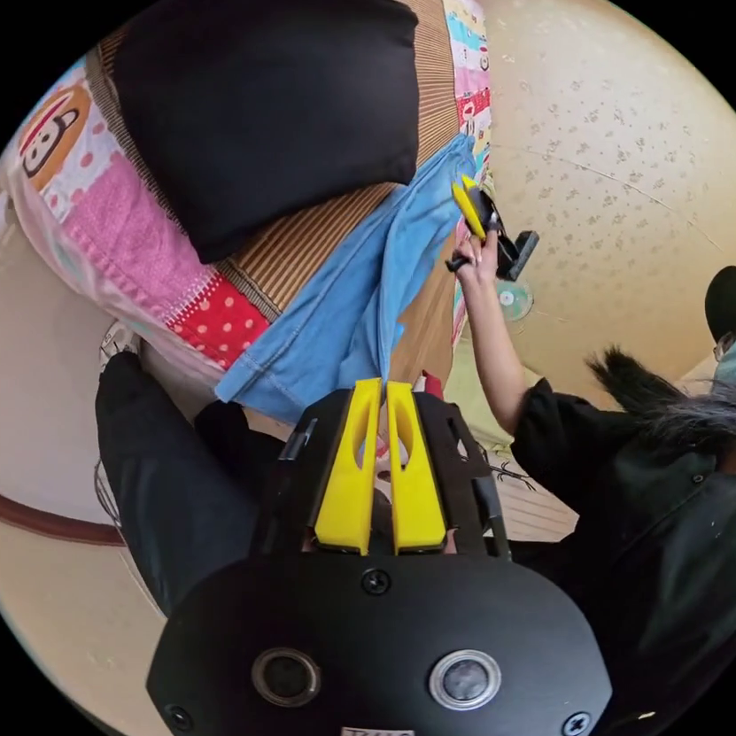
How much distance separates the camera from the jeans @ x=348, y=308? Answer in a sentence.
The camera sees the jeans @ x=348, y=308 at a depth of 37.2 cm.

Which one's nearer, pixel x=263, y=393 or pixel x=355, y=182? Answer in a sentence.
Measured from the camera, the closer of pixel x=263, y=393 and pixel x=355, y=182 is pixel x=355, y=182.

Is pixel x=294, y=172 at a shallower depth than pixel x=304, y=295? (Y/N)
Y

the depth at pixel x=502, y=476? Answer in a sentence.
The depth of pixel x=502, y=476 is 212.5 cm.

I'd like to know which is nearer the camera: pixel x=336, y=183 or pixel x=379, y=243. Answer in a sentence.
For pixel x=336, y=183 versus pixel x=379, y=243, closer to the camera is pixel x=336, y=183.

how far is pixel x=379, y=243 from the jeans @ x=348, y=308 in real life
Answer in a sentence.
The direct distance between the jeans @ x=348, y=308 and pixel x=379, y=243 works out to 11.8 cm.

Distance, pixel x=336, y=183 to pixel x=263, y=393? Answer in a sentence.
Pixel x=336, y=183 and pixel x=263, y=393 are 24.7 cm apart.

